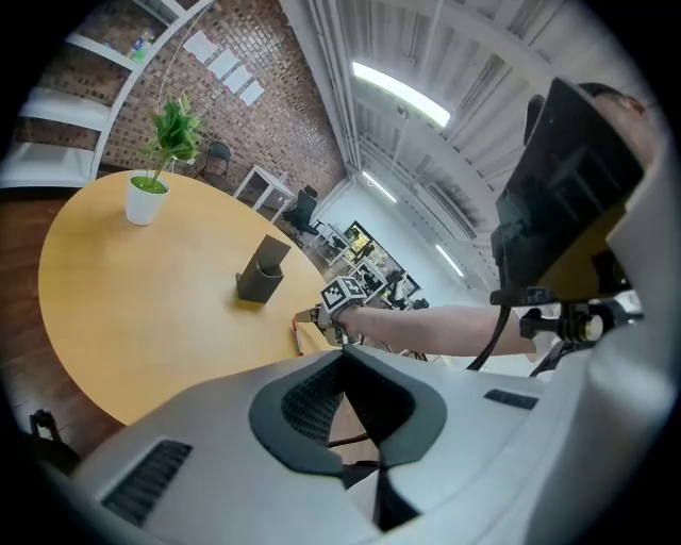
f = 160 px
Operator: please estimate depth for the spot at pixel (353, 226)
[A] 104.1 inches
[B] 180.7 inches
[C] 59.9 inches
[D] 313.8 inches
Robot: B
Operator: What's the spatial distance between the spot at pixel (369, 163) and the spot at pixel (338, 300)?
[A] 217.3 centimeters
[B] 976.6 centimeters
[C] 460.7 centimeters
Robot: C
